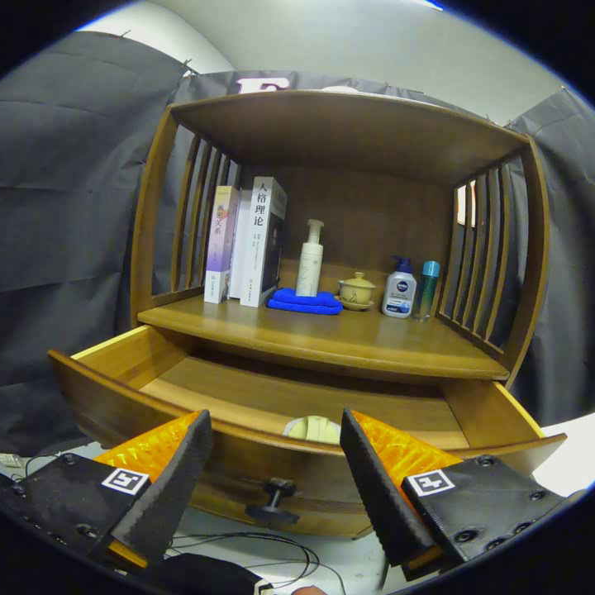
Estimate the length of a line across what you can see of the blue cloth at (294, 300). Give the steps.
Real size ≈ 13.5 cm
Opposite edges: (269, 298), (342, 305)
Size in the image = √((342 − 269)² + (305 − 298)²) = 73 px
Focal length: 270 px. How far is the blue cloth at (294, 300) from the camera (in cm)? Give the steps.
Depth = focal length × real size ÷ size in the image = 270 × 13.5 ÷ 73 = 49.9 cm
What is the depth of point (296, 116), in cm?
32.2
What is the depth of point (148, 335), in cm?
35.6
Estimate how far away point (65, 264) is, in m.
0.670
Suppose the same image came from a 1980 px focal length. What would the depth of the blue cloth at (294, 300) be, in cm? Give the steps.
Depth = focal length × real size ÷ size in the image = 1980 × 13.5 ÷ 73 = 366.2 cm
